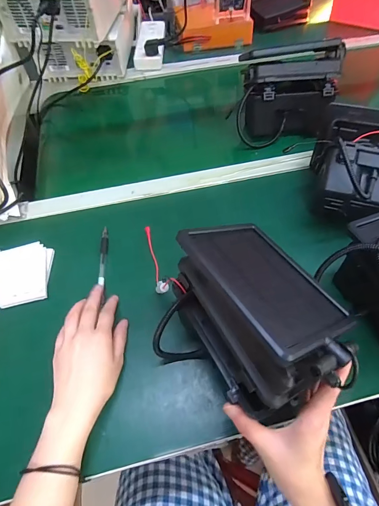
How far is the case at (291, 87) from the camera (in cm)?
61.2
